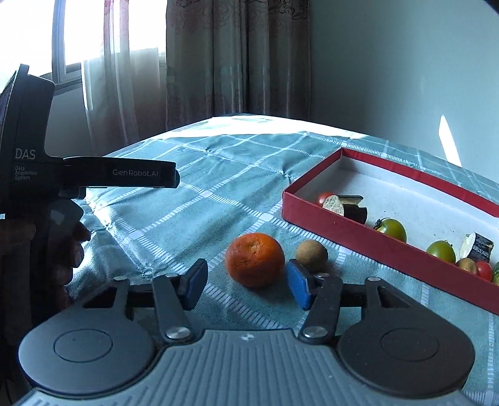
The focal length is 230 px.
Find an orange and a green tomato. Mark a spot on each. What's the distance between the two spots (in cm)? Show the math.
Orange: pixel (255, 259), depth ≈ 16.5 cm
Green tomato: pixel (390, 227), depth ≈ 17.7 cm
Difference across the image ≈ 12.2 cm
Depth difference = 17.7 - 16.5 = 1.2 cm
Straight-line distance = √(difference across the image² + depth difference²) = √(12.2² + 1.2²) = 12.3 cm
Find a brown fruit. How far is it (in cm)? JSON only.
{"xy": [311, 254], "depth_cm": 17.4}
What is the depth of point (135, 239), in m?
0.216
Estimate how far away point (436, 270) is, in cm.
14.4
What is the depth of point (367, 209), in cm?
25.3
